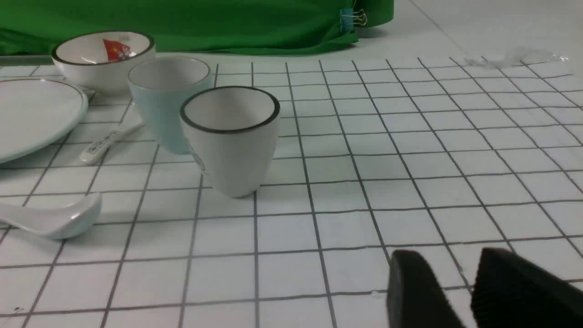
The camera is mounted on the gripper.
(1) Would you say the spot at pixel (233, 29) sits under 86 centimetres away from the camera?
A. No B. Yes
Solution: B.
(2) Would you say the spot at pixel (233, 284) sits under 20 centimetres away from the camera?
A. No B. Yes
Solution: A.
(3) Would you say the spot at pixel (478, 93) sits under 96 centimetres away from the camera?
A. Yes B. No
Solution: A.
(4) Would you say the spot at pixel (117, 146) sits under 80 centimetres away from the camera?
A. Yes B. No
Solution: A.
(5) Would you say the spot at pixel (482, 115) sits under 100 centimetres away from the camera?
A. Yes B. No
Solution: A.
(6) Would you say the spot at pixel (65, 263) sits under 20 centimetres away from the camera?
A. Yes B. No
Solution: B.
